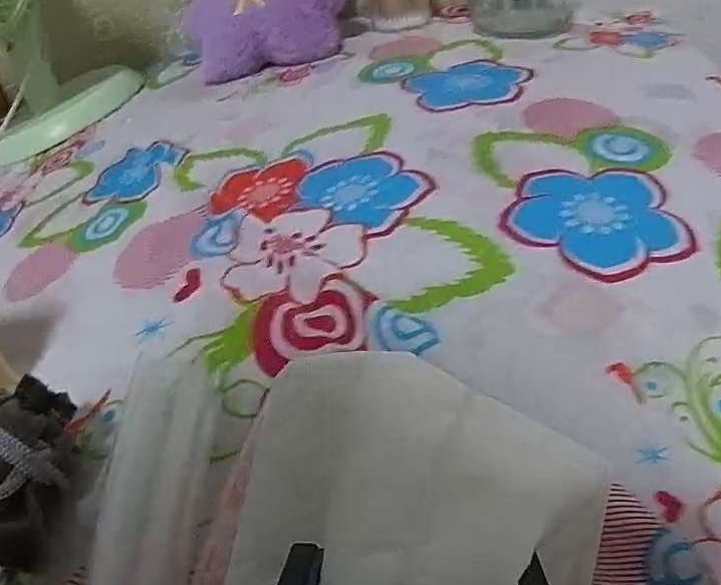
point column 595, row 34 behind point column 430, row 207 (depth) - 16.7 centimetres
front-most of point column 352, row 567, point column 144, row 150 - point column 352, row 567
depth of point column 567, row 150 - 29.1 centimetres
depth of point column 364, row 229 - 26.6 centimetres
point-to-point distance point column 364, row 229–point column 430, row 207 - 3.1 centimetres
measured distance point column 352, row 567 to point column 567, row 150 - 24.8 centimetres
